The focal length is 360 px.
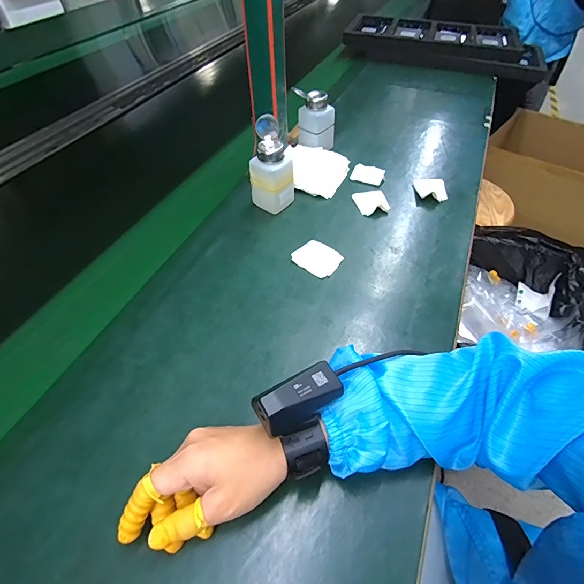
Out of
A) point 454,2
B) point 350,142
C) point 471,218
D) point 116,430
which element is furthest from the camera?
point 454,2

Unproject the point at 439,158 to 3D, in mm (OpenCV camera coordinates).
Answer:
(278, -252, 658)

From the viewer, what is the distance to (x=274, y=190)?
20.78 inches

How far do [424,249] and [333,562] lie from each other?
1.280 feet

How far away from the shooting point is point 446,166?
64.4cm

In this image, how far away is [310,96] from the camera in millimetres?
614

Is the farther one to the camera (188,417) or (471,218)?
(471,218)

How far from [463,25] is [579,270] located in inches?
31.26

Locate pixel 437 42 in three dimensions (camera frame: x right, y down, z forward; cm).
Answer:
(39.2, -67.4, 93.6)

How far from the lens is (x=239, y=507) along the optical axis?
27.3 cm

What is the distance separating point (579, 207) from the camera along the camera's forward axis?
1.05 metres

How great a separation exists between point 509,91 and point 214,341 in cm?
139.2

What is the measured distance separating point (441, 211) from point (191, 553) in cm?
54.1

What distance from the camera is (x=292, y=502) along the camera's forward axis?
0.32 metres

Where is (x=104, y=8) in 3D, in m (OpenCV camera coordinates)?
(-0.926, -1.402, 1.763)

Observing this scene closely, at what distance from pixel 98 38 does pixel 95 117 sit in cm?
148.5

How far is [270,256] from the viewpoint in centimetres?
50.5

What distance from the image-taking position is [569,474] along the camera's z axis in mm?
239

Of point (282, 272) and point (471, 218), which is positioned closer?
point (282, 272)

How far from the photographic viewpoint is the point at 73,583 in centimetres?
28.5

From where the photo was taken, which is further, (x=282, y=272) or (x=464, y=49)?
(x=464, y=49)

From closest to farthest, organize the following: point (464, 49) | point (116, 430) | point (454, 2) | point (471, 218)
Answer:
point (116, 430) → point (471, 218) → point (464, 49) → point (454, 2)

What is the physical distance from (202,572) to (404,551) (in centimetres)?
16.2
